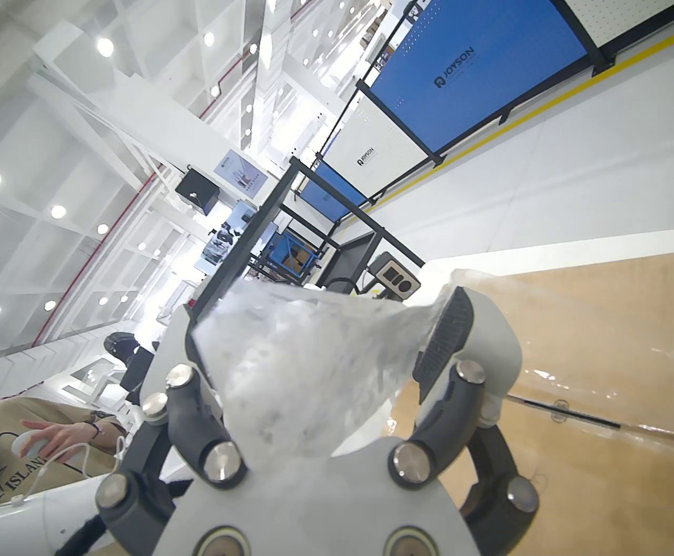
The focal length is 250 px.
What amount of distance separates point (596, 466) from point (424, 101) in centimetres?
263.6

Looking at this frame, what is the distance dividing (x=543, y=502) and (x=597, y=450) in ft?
0.146

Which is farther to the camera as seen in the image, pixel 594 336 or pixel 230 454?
pixel 594 336

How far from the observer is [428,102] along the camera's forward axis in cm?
207.0

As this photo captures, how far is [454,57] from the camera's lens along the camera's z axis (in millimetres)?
1685

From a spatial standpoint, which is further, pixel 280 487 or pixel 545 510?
pixel 545 510

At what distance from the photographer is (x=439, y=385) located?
0.256ft

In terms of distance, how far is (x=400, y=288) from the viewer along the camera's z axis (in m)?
0.344

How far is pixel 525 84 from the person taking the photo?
157.6 centimetres

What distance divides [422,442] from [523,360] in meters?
0.185

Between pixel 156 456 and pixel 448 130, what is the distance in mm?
2795

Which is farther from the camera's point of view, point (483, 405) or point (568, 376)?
point (568, 376)

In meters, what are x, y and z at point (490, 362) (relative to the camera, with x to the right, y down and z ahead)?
(0.051, 0.026, 0.078)

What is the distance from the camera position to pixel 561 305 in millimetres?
189

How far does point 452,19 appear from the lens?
1.499 m

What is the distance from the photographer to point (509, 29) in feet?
4.515

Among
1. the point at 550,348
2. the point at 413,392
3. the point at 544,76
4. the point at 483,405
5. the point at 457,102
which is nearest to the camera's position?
the point at 483,405

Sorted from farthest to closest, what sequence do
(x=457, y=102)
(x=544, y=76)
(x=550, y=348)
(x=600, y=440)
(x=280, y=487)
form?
1. (x=457, y=102)
2. (x=544, y=76)
3. (x=550, y=348)
4. (x=600, y=440)
5. (x=280, y=487)

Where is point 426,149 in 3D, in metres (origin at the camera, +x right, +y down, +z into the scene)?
(0.977, -1.297, 2.448)

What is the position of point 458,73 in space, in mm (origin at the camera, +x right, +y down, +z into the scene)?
(970, -1539, 1760)

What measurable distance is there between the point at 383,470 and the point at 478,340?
0.157 feet

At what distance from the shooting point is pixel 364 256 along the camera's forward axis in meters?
0.837

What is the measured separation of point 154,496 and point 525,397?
0.225 metres
